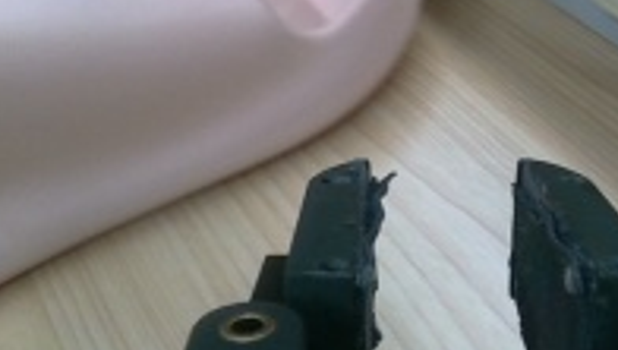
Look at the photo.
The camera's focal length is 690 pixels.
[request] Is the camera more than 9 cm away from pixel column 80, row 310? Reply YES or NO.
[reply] YES
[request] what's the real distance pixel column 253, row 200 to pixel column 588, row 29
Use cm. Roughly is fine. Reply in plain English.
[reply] About 12 cm apart.
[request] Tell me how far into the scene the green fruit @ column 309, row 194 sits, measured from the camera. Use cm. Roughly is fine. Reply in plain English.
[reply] I can't spot any green fruit.
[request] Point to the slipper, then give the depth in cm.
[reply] column 36, row 55, 18 cm
